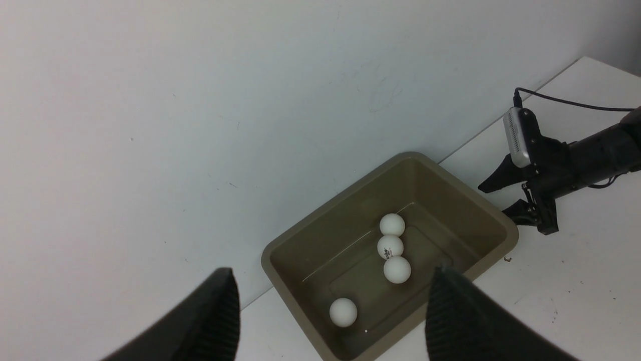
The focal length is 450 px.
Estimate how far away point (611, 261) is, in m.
0.640
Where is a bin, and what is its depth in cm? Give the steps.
Position in the image: (281, 250)
Edge pixels: (296, 319), (474, 191)
Size in the image = sqrt((474 - 296)^2 + (319 - 191)^2) = 219 px
Physical size ≈ 30.5 cm
Depth = focal length * physical size / size in the image = 450 * 30.5 / 219 = 62.7 cm
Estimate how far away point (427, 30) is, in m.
0.603
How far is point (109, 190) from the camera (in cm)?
46.8
